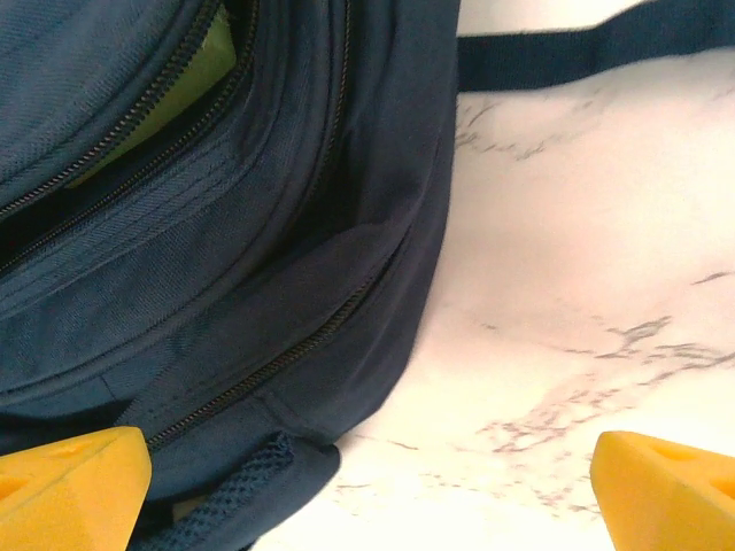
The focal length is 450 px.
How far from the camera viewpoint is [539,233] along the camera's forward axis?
16.3 centimetres

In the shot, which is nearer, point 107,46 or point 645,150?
point 107,46

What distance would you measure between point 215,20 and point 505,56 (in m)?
0.111

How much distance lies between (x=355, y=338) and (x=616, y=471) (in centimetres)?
8.2

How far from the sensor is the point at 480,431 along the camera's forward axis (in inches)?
6.35

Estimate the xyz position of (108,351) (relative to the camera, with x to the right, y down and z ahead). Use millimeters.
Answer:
(-86, 25, 147)

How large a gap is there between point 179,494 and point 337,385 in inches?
3.18

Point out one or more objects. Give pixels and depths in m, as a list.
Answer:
- lime green book (190,86): 0.125 m
- backpack (230,230): 0.138 m

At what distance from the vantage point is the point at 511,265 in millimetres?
165

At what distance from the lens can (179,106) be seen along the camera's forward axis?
0.128 meters

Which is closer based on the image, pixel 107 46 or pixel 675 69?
pixel 107 46

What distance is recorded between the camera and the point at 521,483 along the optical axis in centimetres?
15.5

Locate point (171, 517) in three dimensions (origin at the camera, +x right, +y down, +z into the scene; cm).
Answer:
(-8.0, 9.8, 18.0)

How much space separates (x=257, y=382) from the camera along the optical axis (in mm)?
142

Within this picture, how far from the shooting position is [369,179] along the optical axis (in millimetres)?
144

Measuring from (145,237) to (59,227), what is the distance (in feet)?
0.082

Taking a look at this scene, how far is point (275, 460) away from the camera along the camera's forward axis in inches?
5.84
